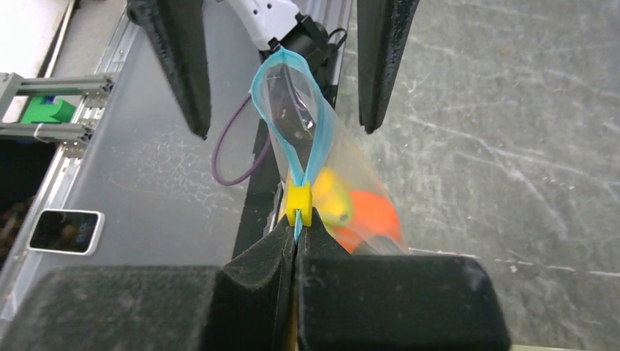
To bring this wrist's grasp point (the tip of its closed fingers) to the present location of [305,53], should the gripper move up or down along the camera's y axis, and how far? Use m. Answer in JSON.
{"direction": "up", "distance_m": 0.176}

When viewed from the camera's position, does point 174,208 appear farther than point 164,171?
No

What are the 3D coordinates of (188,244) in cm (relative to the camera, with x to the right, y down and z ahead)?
(-20.0, 11.1, 49.9)

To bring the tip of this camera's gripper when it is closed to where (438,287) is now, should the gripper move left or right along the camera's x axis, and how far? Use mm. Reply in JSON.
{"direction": "right", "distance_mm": 18}

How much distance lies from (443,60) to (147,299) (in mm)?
555

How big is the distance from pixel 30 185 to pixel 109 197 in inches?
19.39

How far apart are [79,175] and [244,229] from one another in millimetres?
392

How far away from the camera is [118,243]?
1.763ft

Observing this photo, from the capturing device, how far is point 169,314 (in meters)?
0.03

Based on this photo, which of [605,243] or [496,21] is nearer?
[605,243]

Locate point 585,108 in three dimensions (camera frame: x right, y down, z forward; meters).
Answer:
(0.363, -0.088, 0.422)

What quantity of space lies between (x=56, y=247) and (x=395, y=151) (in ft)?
2.00

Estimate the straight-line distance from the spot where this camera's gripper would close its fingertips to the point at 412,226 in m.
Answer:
0.31

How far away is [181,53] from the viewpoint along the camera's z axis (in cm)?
9.0

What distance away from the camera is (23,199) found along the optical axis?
85.6 cm

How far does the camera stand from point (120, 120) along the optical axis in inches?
25.36

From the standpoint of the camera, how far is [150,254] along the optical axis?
51.3 centimetres

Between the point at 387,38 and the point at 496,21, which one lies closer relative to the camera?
the point at 387,38

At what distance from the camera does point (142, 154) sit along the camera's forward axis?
0.59m

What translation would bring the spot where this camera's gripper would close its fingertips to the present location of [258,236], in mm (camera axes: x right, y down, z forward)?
(-80, 74, 324)

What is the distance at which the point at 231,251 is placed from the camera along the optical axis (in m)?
0.48

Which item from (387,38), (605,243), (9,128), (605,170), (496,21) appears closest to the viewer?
(387,38)

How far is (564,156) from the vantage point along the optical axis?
0.41m

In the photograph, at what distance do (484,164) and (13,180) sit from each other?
3.626 feet

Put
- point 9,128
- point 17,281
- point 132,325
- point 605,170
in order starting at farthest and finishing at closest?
point 9,128, point 17,281, point 605,170, point 132,325

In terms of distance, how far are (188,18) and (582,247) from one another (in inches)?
18.29

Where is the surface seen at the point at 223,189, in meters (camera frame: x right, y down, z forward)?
(-0.151, 0.025, 0.519)
